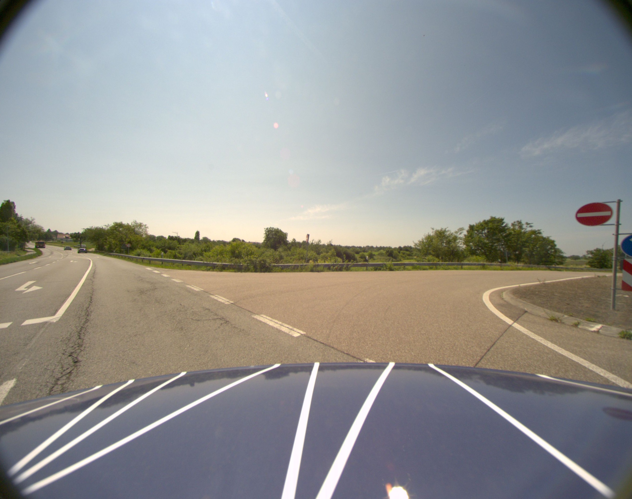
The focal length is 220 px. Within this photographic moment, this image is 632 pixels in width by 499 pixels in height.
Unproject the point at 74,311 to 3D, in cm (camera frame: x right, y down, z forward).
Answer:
(-668, 163, 609)

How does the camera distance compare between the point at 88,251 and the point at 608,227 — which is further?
the point at 88,251

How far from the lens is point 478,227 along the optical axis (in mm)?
35857

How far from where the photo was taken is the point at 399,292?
8772 mm

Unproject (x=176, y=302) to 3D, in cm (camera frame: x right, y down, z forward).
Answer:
(-451, 161, 712)

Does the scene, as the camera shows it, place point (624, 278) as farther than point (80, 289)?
No

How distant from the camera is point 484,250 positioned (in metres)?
39.9

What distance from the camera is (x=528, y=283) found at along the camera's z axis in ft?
39.7

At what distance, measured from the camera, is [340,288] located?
31.2ft

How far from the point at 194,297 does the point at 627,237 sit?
12.0 m

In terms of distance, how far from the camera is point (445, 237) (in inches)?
1141

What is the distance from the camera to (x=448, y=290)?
9.31 meters

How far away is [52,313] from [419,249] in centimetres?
3275

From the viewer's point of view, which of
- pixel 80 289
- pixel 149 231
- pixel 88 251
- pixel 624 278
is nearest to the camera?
pixel 624 278

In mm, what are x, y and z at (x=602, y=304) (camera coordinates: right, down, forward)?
(8288, 1519, 6446)

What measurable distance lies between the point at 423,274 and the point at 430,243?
16.2 metres

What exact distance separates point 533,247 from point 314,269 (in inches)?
2164

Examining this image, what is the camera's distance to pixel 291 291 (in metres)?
8.87

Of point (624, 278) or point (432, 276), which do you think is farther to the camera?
point (432, 276)

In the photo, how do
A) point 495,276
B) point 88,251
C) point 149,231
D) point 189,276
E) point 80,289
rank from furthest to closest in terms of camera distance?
point 88,251
point 149,231
point 495,276
point 189,276
point 80,289

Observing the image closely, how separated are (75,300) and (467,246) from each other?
148 feet

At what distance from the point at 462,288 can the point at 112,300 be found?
13472 mm

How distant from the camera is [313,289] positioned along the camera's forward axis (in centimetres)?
930
